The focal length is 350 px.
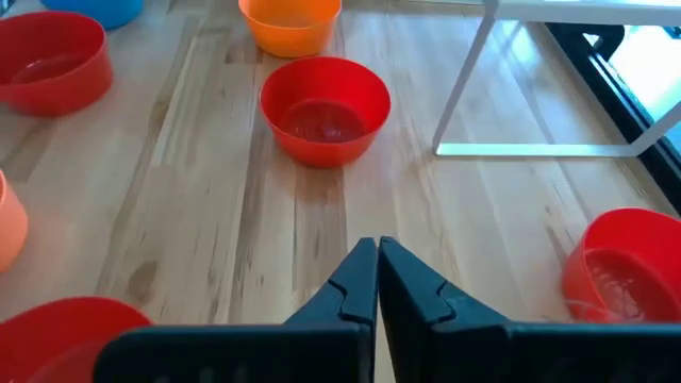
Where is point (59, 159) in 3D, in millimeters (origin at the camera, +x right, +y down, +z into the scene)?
(-258, -30, 307)

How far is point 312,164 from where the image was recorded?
317mm

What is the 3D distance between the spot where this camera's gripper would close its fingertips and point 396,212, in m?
0.195

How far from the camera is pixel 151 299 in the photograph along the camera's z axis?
0.803ft

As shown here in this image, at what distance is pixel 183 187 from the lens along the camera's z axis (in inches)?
11.81

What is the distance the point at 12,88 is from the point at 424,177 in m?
0.367

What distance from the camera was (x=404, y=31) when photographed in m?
0.467

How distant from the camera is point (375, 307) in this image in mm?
66

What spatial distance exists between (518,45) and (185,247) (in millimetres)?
481

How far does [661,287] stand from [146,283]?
1.307 ft

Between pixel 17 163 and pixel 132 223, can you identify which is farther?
pixel 17 163

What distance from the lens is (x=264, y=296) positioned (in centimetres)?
25.2

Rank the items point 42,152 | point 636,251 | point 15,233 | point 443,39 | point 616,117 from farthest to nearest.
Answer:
point 443,39
point 616,117
point 42,152
point 636,251
point 15,233

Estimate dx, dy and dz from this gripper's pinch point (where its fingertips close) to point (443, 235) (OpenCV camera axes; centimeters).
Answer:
(7.0, 1.8, 18.3)

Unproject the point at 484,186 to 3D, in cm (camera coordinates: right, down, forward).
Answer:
(13.0, -0.5, 32.6)

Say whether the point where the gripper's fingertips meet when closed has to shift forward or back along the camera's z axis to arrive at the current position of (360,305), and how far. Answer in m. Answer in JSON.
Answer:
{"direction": "back", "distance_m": 0.045}

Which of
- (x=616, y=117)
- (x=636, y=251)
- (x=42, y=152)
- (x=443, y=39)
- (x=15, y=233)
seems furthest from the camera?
(x=443, y=39)

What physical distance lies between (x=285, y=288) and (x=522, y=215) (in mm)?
217

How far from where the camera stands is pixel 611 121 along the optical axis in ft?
1.298

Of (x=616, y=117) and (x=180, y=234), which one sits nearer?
(x=180, y=234)

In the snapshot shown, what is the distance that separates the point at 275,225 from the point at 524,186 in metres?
0.235

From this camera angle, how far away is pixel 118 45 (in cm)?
40.4

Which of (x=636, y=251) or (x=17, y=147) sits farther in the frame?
(x=17, y=147)

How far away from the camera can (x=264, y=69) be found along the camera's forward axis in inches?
15.71

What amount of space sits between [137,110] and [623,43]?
61.3 cm

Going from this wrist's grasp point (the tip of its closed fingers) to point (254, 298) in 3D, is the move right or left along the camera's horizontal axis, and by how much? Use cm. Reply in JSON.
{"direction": "left", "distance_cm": 7.7}

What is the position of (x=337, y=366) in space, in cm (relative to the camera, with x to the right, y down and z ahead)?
(-0.1, 1.8, 3.5)
